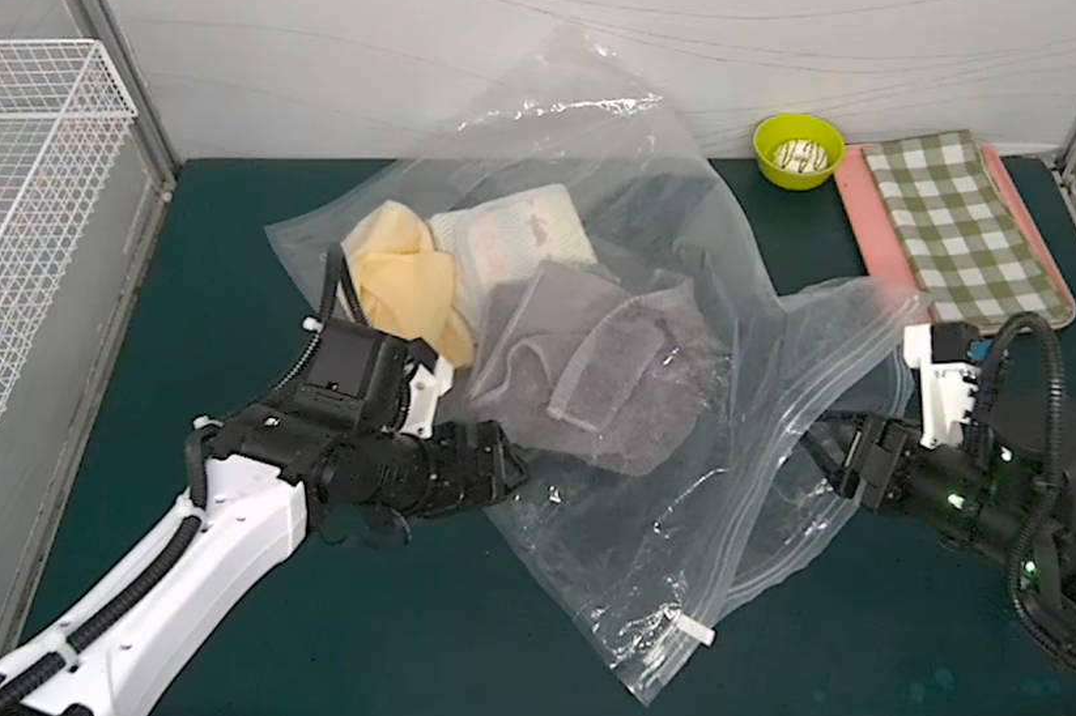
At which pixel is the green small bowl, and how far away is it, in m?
(795, 150), 1.214 m
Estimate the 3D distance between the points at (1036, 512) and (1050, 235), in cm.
66.3
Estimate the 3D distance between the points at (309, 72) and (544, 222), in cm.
33.8
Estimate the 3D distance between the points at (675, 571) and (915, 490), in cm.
23.5
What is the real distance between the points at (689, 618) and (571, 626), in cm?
10.5
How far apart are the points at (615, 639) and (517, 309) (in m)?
0.330
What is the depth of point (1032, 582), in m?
0.585
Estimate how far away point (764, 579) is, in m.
0.848
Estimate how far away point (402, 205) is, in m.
1.151
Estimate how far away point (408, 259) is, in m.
1.109
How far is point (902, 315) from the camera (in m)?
0.830
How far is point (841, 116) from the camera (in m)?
1.231
